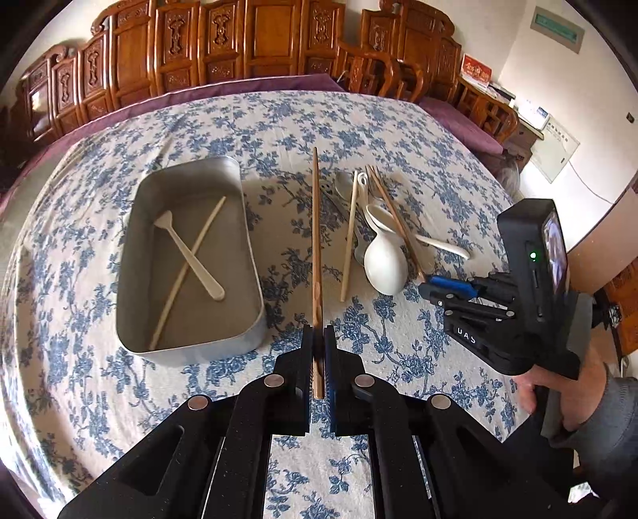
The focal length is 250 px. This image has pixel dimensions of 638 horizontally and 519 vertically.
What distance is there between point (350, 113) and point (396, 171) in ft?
0.725

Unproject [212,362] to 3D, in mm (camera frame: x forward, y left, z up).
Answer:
(185, 90, -77)

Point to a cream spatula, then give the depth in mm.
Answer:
(191, 256), 221 mm

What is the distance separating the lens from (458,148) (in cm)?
48.0

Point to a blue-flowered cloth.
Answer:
(359,120)

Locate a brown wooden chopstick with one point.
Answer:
(316,240)

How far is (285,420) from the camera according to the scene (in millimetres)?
67

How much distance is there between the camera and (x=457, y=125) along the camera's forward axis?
31.67 inches

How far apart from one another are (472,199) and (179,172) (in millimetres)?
460

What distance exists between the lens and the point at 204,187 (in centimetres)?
26.3

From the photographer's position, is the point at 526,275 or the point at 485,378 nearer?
the point at 526,275

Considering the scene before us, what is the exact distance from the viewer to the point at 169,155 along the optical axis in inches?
12.55

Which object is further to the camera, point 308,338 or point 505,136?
point 505,136

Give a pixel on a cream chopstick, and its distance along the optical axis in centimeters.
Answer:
(180, 280), 21.3 centimeters

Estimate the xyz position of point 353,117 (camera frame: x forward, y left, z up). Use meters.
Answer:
(0.455, -0.077, 0.337)

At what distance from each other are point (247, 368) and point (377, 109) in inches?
24.45

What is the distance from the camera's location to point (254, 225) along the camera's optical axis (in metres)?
0.265

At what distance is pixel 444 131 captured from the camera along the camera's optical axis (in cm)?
52.5

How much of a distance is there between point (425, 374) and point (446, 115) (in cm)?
118.0

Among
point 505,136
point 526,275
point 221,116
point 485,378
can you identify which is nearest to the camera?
point 526,275

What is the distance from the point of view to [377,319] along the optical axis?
0.227 m

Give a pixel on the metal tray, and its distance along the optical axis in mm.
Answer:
(199, 350), 151 mm
